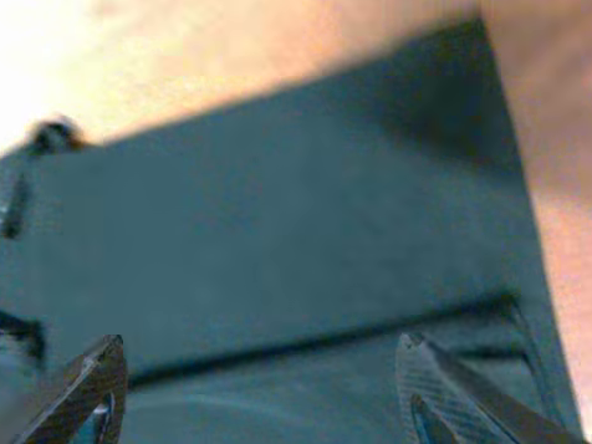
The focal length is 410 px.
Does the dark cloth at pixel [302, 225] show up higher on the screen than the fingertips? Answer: Yes.
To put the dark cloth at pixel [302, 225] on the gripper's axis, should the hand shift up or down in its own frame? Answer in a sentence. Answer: For pointing at the dark cloth at pixel [302, 225], the required vertical shift in gripper coordinates is down.
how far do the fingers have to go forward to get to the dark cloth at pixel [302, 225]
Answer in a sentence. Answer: Along the gripper's pointing direction, the dark cloth at pixel [302, 225] lies ahead of the fingertips by 16.7cm.
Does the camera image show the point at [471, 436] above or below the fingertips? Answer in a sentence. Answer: In the camera image, the point at [471, 436] is below the fingertips.
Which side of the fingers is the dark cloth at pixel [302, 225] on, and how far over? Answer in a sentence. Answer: The left/right gap between the gripper fingers and the dark cloth at pixel [302, 225] measures 2.8cm right.
